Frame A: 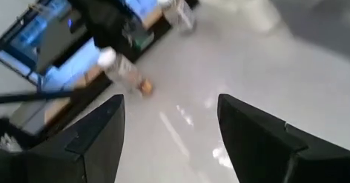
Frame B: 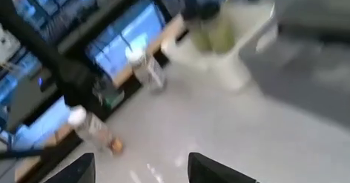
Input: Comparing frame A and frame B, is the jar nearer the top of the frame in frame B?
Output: no
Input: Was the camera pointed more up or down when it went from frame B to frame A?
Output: down
